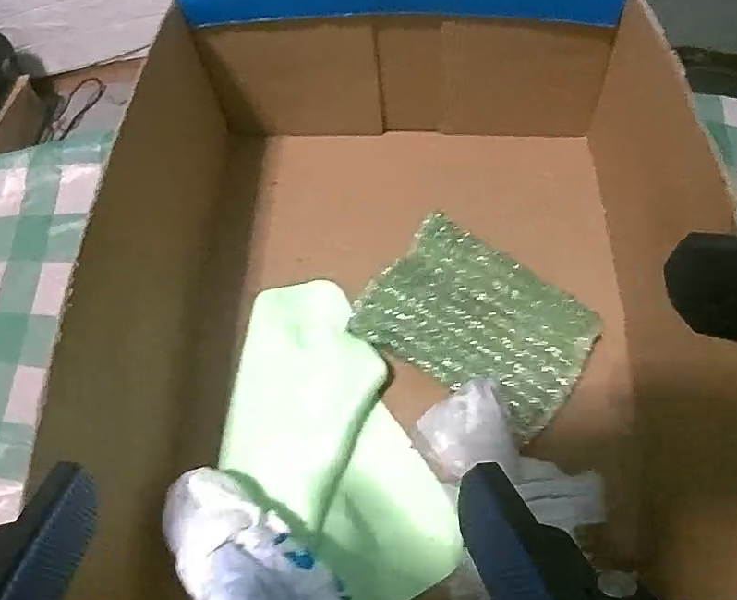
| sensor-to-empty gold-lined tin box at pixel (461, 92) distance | no empty gold-lined tin box in view |
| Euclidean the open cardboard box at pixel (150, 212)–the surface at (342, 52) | 129 mm |
